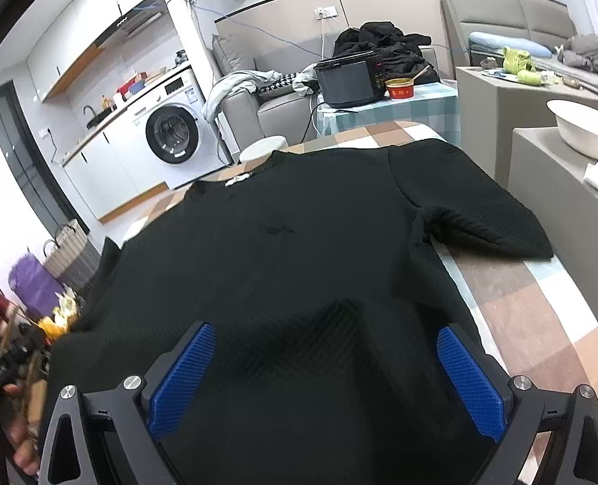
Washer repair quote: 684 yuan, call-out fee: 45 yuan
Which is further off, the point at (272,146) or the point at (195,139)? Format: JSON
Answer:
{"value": "point at (195,139)"}
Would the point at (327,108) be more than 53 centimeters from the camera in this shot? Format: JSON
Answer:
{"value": true}
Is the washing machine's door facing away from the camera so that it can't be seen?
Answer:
No, the round dark door of the washing machine is in view.
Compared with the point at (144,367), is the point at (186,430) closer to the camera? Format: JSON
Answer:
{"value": true}
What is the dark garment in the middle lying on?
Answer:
It is spread out on a surface covered with a checked cloth in brown, white and pale tones.
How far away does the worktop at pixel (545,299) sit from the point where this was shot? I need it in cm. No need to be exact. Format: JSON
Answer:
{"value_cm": 16}
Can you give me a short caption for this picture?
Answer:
A black long-sleeved top is laid out in front of a gripper in a lived-in home with a sofa and kitchen area.
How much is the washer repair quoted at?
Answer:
The washer repair is quoted at 684 yuan.
